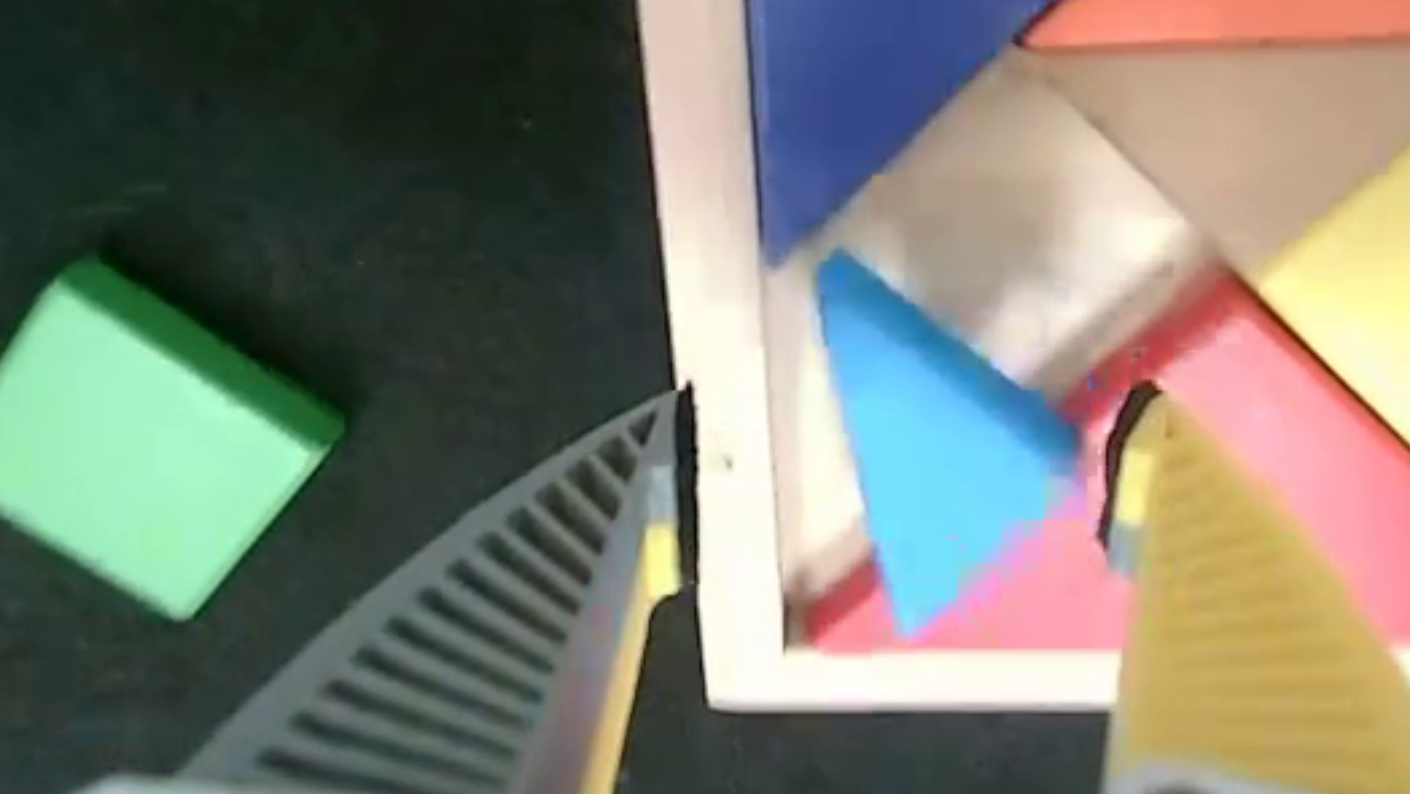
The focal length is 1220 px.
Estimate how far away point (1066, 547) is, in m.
0.149
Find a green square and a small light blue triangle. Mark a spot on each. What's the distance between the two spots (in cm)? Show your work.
Green square: at (133, 472), depth ≈ 14.7 cm
Small light blue triangle: at (932, 440), depth ≈ 13.3 cm
Gap in the image plane ≈ 9.4 cm
Depth gap = 14.7 − 13.3 = 1.4 cm
Straight-line distance = √(gap in the image plane² + depth gap²) = √(9.4² + 1.4²) = 9.5 cm
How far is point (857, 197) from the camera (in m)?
0.135
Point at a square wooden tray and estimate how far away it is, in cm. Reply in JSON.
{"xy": [676, 17], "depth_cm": 12.5}
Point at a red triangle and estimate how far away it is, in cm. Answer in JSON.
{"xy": [1327, 515], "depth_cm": 14.3}
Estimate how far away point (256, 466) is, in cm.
14.6
